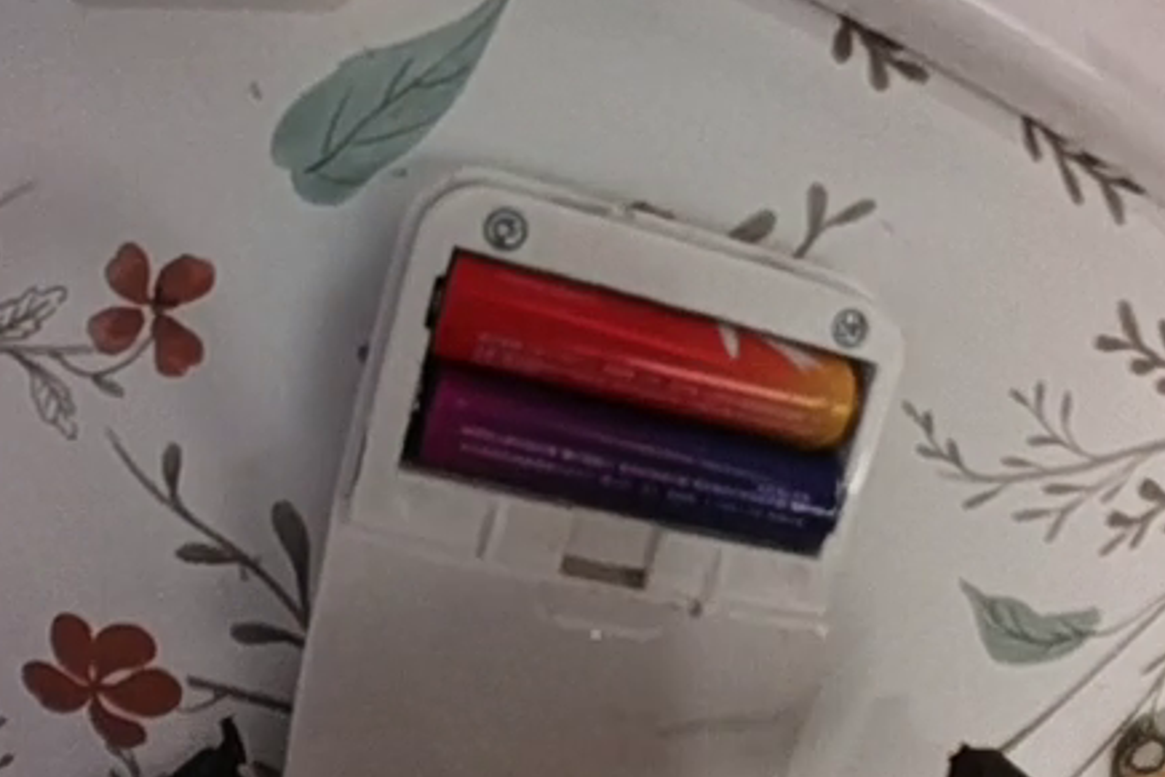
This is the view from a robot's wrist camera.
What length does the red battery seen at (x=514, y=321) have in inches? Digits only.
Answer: 1.7
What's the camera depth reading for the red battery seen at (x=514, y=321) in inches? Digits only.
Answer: 3.3
